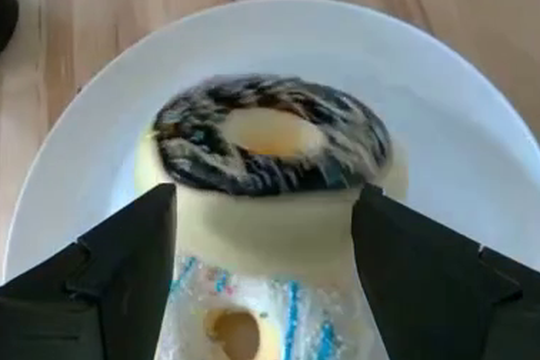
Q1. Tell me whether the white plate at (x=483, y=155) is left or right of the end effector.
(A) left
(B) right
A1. (B) right

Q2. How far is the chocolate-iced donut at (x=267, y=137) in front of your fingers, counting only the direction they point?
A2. 1.7 cm

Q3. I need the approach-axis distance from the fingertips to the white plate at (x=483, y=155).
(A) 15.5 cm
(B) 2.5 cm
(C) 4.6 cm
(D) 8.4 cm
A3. (C) 4.6 cm

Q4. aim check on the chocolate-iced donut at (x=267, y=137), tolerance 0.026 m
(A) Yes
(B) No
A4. (A) Yes

